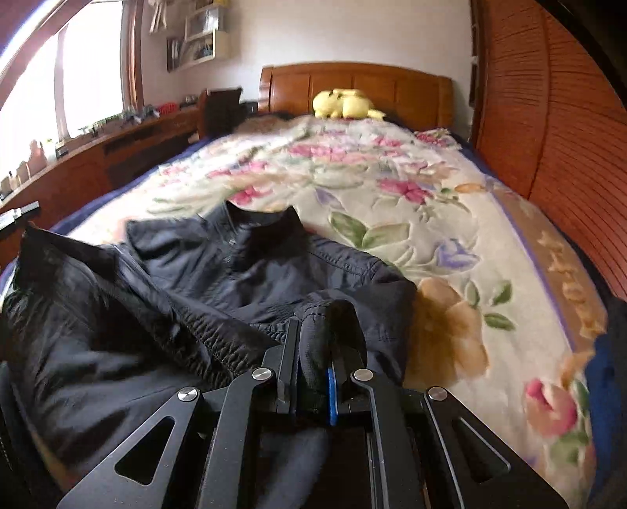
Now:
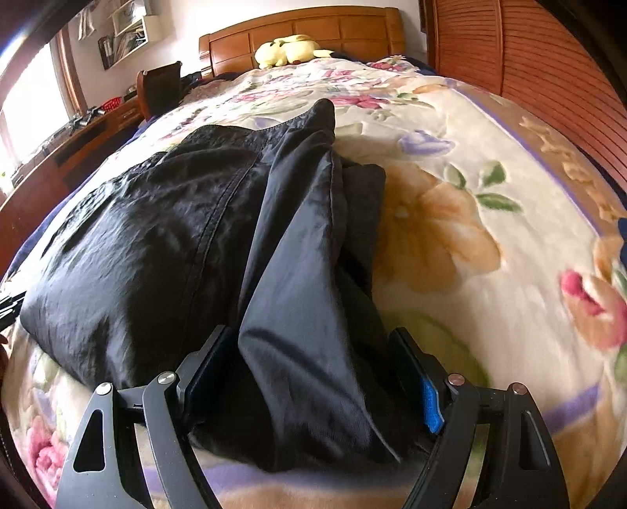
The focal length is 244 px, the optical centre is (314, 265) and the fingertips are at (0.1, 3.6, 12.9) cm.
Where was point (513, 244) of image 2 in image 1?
[499, 357]
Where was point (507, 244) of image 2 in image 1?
[494, 357]
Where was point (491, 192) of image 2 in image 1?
[496, 312]
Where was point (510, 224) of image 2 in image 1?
[501, 340]
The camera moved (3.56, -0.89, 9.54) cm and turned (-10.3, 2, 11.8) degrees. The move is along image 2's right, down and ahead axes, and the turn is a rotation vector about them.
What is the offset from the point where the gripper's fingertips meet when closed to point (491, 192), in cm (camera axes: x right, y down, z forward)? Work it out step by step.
In image 1: (496, 312)
Lens distortion: too large to triangulate
Depth ≈ 18.0 cm
Right of the camera ≈ 17.2 cm
Down from the camera ≈ -7.0 cm
From the fingertips = (right, down, depth) − fingertips = (17.2, -7.0, 18.0) − (0.1, 3.6, 12.9) = (17.1, -10.6, 5.1) cm
Would closing now pinch that exact spot? no
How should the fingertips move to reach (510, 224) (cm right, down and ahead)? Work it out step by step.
In image 1: (501, 340)
Lens distortion: too large to triangulate
Depth ≈ 15.3 cm
Right of the camera ≈ 16.6 cm
Down from the camera ≈ -3.5 cm
From the fingertips = (right, down, depth) − fingertips = (16.6, -3.5, 15.3) − (0.1, 3.6, 12.9) = (16.5, -7.1, 2.4) cm
Would closing now pinch that exact spot? no
